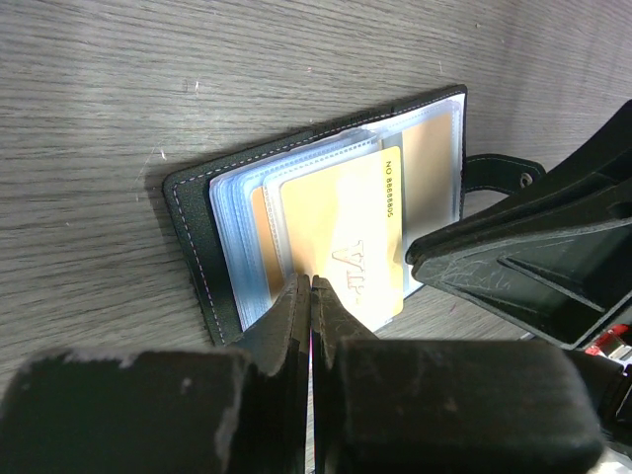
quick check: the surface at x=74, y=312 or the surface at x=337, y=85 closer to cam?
the surface at x=74, y=312
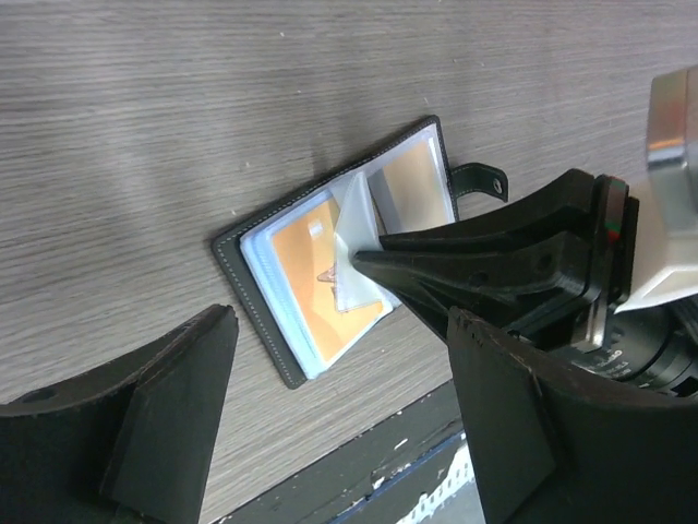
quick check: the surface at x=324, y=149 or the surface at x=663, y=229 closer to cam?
the surface at x=663, y=229
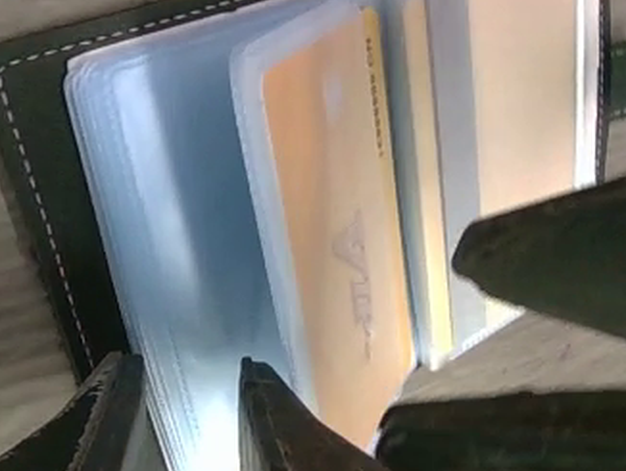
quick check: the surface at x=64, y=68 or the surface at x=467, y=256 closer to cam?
the surface at x=64, y=68
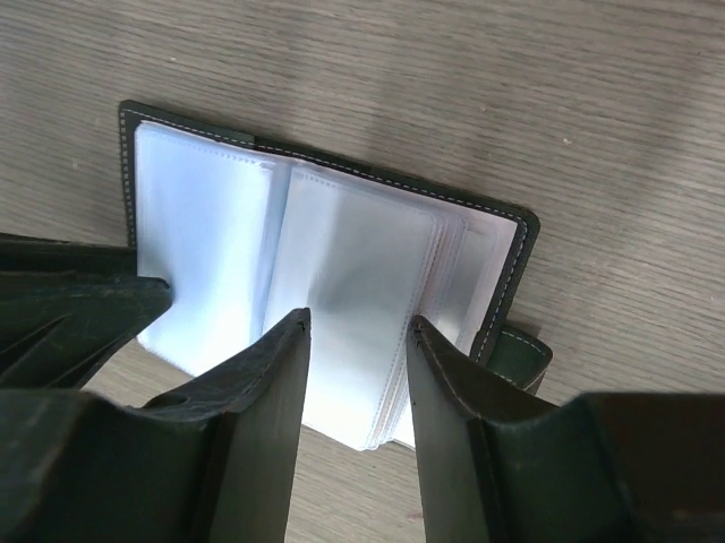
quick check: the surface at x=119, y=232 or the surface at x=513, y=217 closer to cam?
the surface at x=513, y=217
